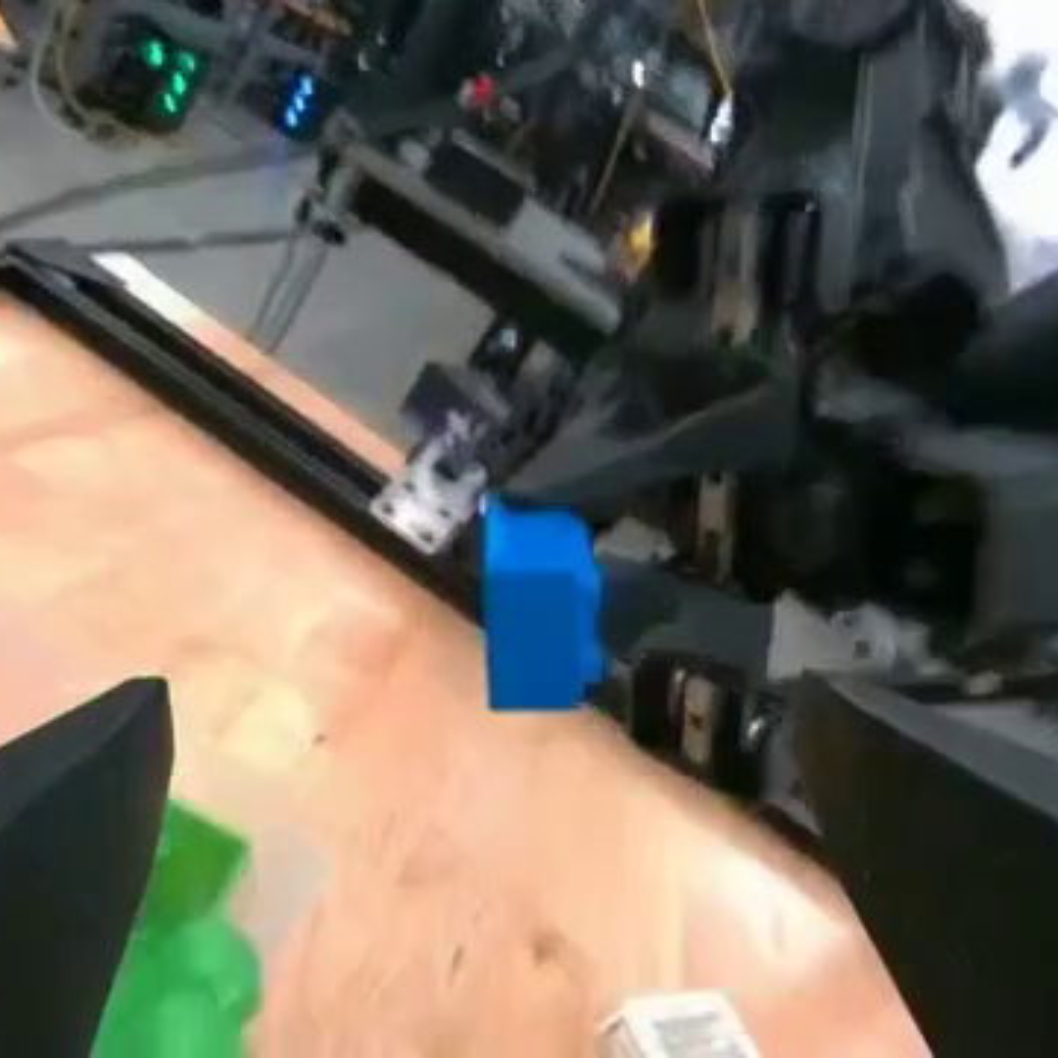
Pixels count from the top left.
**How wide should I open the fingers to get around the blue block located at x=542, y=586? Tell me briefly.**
Side to side, the width of the blue block located at x=542, y=586 is about 2.4 cm.

